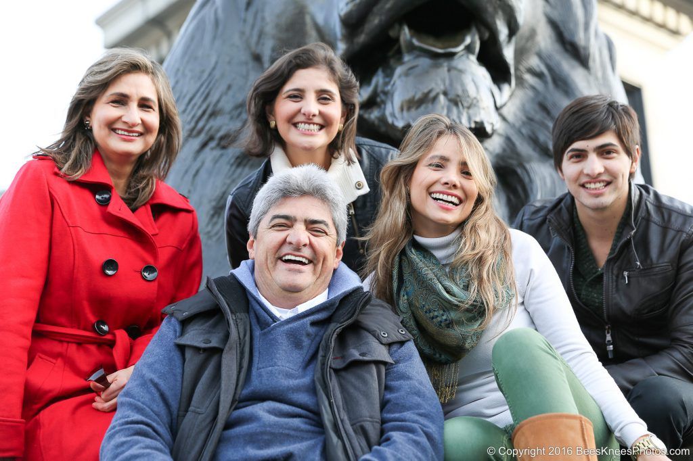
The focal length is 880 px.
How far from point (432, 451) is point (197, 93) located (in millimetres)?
2585

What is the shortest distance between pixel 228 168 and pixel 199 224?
29 centimetres

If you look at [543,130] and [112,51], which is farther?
[543,130]

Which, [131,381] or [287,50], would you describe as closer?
[131,381]

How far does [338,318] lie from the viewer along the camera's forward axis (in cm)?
231

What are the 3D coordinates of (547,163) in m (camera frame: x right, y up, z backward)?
(0.96, 0.32, -4.21)

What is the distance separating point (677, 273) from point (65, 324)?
73.8 inches

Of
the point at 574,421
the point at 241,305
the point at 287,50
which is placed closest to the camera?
the point at 574,421

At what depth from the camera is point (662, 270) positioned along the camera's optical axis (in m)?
2.76

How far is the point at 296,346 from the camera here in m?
2.28

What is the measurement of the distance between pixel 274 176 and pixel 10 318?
32.4 inches

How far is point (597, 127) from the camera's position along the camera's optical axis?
2918mm

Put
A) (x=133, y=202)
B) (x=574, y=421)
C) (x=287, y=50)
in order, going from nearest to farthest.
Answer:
(x=574, y=421) → (x=133, y=202) → (x=287, y=50)

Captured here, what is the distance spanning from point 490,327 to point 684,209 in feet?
2.85

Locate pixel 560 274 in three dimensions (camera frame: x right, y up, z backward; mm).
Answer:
(715, -146, -2920)

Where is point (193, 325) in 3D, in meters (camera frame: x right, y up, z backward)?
(-0.40, -0.25, -2.29)

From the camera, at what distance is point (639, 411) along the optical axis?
248 centimetres

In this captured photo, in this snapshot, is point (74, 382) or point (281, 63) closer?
point (74, 382)

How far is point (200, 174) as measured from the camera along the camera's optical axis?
13.6 ft

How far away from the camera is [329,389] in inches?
84.7

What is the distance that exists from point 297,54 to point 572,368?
4.88 ft

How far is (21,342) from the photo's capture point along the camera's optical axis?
2.36 m

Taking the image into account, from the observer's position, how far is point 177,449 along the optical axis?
2119 millimetres
